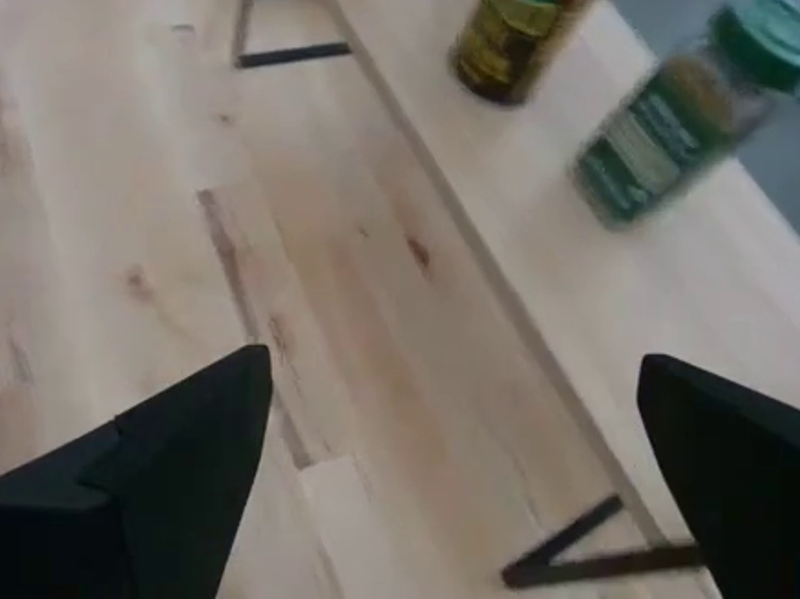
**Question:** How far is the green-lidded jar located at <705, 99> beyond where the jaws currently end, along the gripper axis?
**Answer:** Approx. 14.4 cm

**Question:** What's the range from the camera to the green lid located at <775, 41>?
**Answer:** Approx. 21.1 cm

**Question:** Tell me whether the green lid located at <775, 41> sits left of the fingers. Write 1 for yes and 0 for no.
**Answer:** 0

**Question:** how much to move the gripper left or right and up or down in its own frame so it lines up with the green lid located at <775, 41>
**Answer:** Right: 12.3 cm and up: 6.0 cm

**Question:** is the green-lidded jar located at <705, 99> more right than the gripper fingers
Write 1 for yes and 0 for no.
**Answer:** 1

